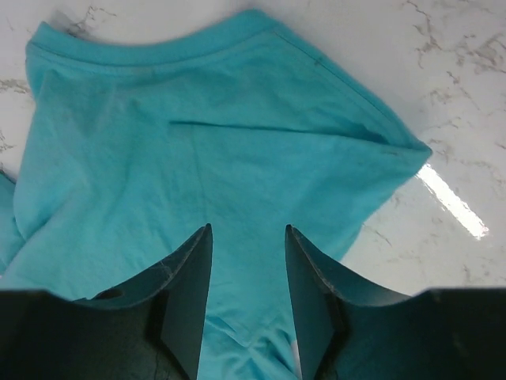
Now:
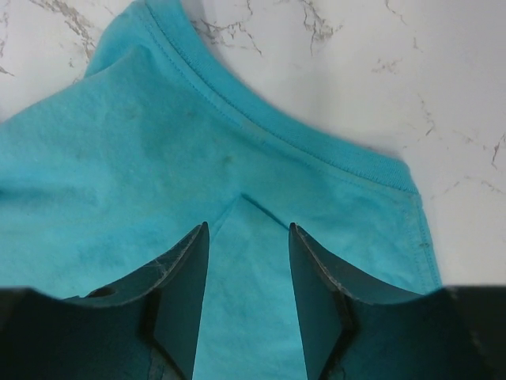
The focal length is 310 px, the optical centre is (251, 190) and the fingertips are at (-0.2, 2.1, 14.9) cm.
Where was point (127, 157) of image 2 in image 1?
[78, 144]
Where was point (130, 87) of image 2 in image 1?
[55, 100]
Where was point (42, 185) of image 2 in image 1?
[57, 197]
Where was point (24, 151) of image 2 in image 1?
[34, 182]
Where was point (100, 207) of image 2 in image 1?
[88, 188]
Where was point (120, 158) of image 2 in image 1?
[75, 148]
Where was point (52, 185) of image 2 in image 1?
[63, 193]
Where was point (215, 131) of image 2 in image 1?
[121, 91]
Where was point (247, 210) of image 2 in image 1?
[178, 130]
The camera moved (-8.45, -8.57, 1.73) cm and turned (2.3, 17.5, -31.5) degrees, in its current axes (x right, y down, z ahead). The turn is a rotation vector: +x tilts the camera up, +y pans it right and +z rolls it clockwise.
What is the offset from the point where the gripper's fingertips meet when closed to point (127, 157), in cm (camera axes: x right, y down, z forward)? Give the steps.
Same point in image 1: (78, 144)
Lens distortion: small
With the camera's turn undone = (78, 144) rotated by (-2.3, -17.5, 31.5) degrees = (-4, 16)
Shift in y = 16 - 157 = -141 px
Pixels from centre = 16 - 190 = -174 px
Depth = (focal length * move down - pixels from centre * move ahead) / shift = (310 * (-8.57) - (-174) * 1.73) / (-141) = (-2656.7 - (-301.02)) / (-141) = -2355.68 / (-141) = 16.7 cm
Right of the camera = (x - centre x) * depth / focal length = (127 - 251) * 16.7 / 310 = -6.7 cm
Down from the camera = (y - centre y) * depth / focal length = (157 - 190) * 16.7 / 310 = -1.8 cm
From the fingertips = (right, down, depth) - fingertips = (-6.7, -1.8, 16.7) - (-0.2, 2.1, 14.9) = (-6.5, -3.9, 1.8) cm
Is that point where the fingertips would close? no
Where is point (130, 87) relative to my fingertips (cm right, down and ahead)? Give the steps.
Same point in image 1: (55, 100)
Lens distortion: small
With the camera's turn undone = (55, 100) rotated by (-2.3, -17.5, 31.5) degrees = (0, -46)
Shift in y = -46 - 87 = -133 px
Pixels from centre = -46 - 190 = -236 px
Depth = (focal length * move down - pixels from centre * move ahead) / shift = (310 * (-8.57) - (-236) * 1.73) / (-133) = (-2656.7 - (-408.28)) / (-133) = -2248.42 / (-133) = 16.9 cm
Right of the camera = (x - centre x) * depth / focal length = (130 - 251) * 16.9 / 310 = -6.6 cm
Down from the camera = (y - centre y) * depth / focal length = (87 - 190) * 16.9 / 310 = -5.6 cm
From the fingertips = (right, down, depth) - fingertips = (-6.6, -5.6, 16.9) - (-0.2, 2.1, 14.9) = (-6.4, -7.7, 2.0) cm
Is that point where the fingertips would close? no
